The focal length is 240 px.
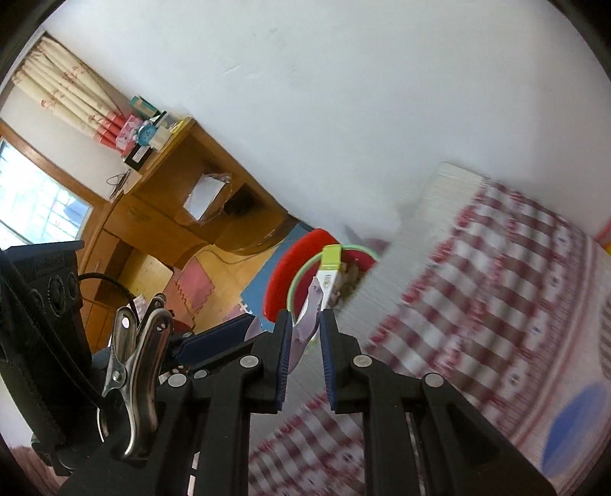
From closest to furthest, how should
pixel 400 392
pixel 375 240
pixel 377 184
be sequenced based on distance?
1. pixel 400 392
2. pixel 377 184
3. pixel 375 240

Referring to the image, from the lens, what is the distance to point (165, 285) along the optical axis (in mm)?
1778

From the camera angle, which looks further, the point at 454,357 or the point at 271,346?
the point at 454,357

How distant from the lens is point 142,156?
0.844 m

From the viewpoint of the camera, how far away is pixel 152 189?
3.330 feet

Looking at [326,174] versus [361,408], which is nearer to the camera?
[361,408]

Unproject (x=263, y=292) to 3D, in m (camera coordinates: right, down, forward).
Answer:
(-0.230, 0.192, 1.240)

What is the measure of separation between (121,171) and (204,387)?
197.6 cm

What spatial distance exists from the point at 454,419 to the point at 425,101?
0.719ft

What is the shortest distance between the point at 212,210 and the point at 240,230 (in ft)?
1.360

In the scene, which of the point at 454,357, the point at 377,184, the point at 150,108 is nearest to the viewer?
the point at 454,357

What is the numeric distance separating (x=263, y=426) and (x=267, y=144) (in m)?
0.545

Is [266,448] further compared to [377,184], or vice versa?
[377,184]

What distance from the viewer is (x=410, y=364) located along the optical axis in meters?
0.145

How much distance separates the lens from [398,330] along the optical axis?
0.160 m

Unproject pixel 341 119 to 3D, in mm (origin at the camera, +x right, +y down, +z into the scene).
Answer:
(45, -173, 261)

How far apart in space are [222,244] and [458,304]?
1419 millimetres

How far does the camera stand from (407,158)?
245mm

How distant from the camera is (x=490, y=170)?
0.158 metres

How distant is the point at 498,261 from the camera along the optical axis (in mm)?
135

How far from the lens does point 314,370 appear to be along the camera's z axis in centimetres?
18.1

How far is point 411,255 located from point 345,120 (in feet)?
0.622

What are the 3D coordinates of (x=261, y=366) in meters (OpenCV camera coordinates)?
(-0.016, 0.039, 0.076)
